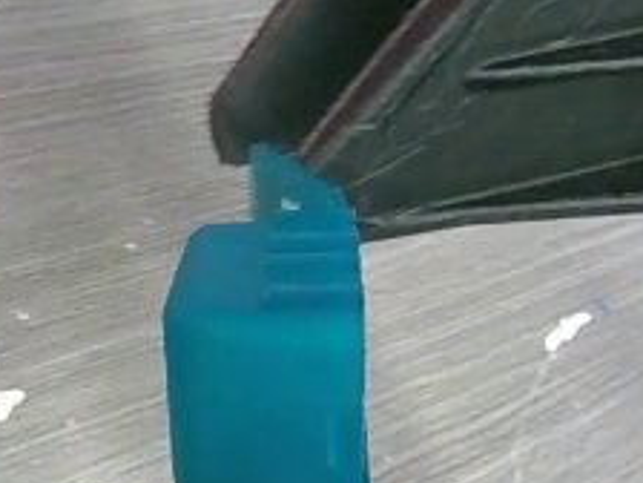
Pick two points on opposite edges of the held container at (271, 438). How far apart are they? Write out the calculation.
True span ≈ 2.0 cm
Opposite edges: (174, 452), (366, 444)
Span in the image = √((366 - 174)² + (452 - 444)²) = 192 px
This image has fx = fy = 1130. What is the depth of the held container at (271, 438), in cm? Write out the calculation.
Distance = focal length · true span / span in the image = 1130 · 2.0 / 192 = 11.8 cm
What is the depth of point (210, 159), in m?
0.38
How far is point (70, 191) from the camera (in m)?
0.35
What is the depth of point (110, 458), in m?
0.33
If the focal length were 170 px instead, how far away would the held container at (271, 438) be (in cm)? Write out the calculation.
Distance = focal length · true span / span in the image = 170 · 2.0 / 192 = 1.8 cm
